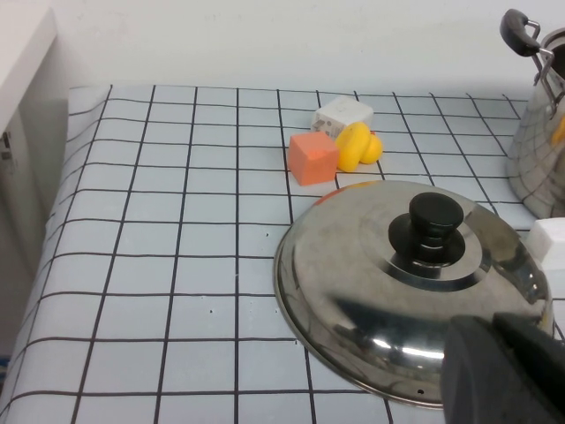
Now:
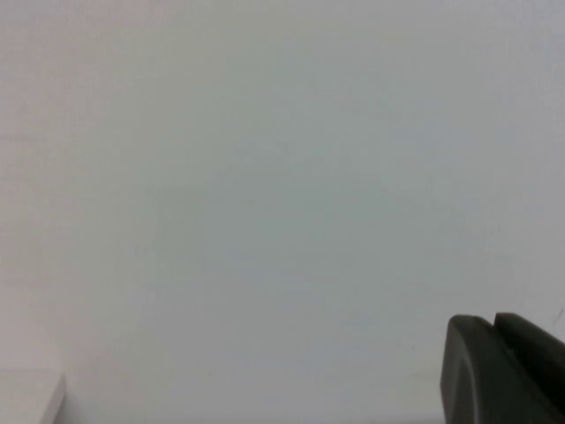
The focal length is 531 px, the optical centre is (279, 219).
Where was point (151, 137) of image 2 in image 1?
out of view
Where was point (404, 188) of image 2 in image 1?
out of view
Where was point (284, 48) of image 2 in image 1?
out of view
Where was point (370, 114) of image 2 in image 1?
out of view
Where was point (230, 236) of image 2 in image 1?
out of view
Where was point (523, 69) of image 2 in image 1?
out of view
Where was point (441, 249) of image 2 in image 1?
out of view
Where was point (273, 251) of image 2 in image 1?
out of view
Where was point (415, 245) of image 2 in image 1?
out of view
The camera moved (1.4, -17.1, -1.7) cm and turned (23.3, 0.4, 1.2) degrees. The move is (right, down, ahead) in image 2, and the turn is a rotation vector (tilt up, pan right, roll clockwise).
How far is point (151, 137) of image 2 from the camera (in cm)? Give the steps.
Match in image 1: out of view, so can't triangulate
Estimated depth ≈ 56.0 cm
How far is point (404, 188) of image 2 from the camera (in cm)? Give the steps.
Match in image 1: out of view, so can't triangulate
Estimated depth ≈ 60.9 cm
